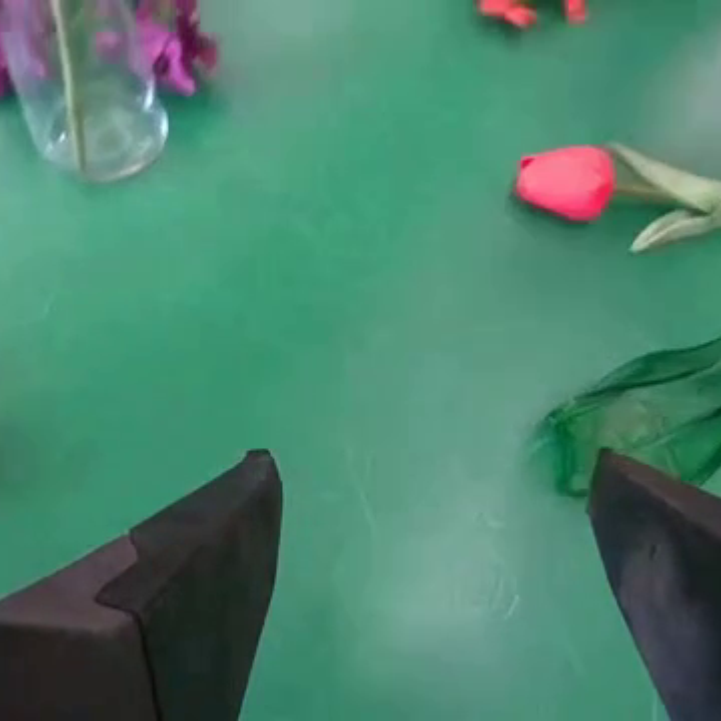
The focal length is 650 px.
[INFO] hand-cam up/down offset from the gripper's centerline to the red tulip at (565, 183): up by 3.2 cm
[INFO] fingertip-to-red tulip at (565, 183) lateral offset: right by 7.6 cm
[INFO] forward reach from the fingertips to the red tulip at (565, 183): 22.2 cm
